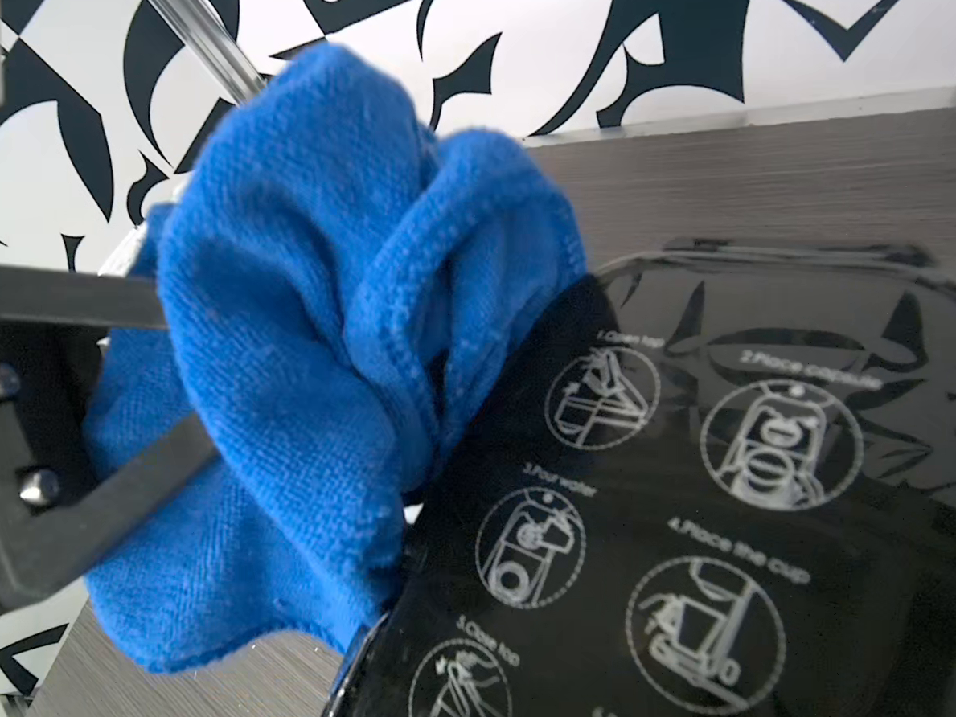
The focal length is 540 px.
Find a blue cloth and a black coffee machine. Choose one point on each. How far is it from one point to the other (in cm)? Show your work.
Blue cloth: at (359, 257), depth ≈ 9.1 cm
Black coffee machine: at (851, 441), depth ≈ 8.2 cm
Gap in the image plane ≈ 8.1 cm
Depth gap = 9.1 - 8.2 = 0.9 cm
Distance = √(gap in the image plane² + depth gap²) = √(8.1² + 0.9²) = 8.1 cm
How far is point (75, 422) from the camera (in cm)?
11.3
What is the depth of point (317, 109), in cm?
8.4
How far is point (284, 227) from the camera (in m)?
0.09
